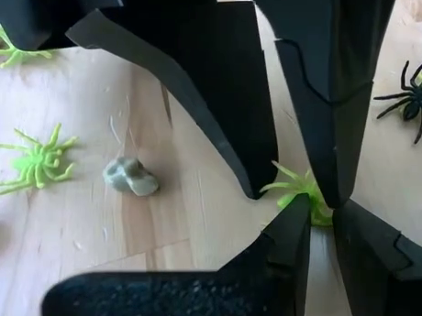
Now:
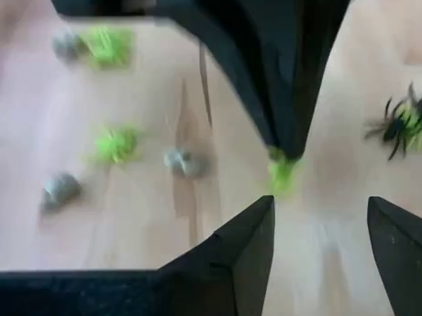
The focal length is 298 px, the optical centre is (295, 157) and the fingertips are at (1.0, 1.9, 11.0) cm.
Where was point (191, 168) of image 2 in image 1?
[143, 186]
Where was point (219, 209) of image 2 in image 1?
[188, 238]
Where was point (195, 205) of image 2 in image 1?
[154, 234]
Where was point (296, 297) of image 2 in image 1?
out of view
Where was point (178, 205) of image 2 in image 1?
[129, 237]
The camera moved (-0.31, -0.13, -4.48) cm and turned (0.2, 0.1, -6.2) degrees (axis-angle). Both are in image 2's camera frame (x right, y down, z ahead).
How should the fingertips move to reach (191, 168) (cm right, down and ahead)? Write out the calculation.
In image 1: (143, 186)
Lens distortion: small
With the camera's turn undone = (143, 186) rotated by (-0.2, -0.1, 6.2) degrees = (140, 170)
Parallax in x = 140 - 191 = -51 px
Pixels from centre = 140 - 295 = -155 px
Depth = (focal length * move right - pixels from centre * move ahead) / parallax = (298 * (-0.31) - (-155) * (-4.48)) / (-51) = (-92.38 - 694.4) / (-51) = -786.78 / (-51) = 15.4 cm
Right of the camera = (x - centre x) * depth / focal length = (191 - 295) * 15.4 / 298 = -5.4 cm
Down from the camera = (y - centre y) * depth / focal length = (168 - 157) * 15.4 / 298 = 0.6 cm
Offset = (right, down, depth) - fingertips = (-5.4, 0.6, 15.4) - (1.0, 1.9, 11.0) = (-6.4, -1.3, 4.4) cm
Would closing now pinch that exact spot? no
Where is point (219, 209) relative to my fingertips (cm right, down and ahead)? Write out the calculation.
In image 1: (188, 238)
Lens distortion: small
With the camera's turn undone = (188, 238) rotated by (-0.2, -0.1, 6.2) degrees = (179, 227)
Parallax in x = 179 - 219 = -40 px
Pixels from centre = 179 - 295 = -116 px
Depth = (focal length * move right - pixels from centre * move ahead) / parallax = (298 * (-0.31) - (-116) * (-4.48)) / (-40) = (-92.38 - 519.68) / (-40) = -612.06 / (-40) = 15.3 cm
Right of the camera = (x - centre x) * depth / focal length = (219 - 295) * 15.3 / 298 = -3.9 cm
Down from the camera = (y - centre y) * depth / focal length = (209 - 157) * 15.3 / 298 = 2.7 cm
Offset = (right, down, depth) - fingertips = (-3.9, 2.7, 15.3) - (1.0, 1.9, 11.0) = (-4.9, 0.8, 4.3) cm
Would closing now pinch that exact spot? no
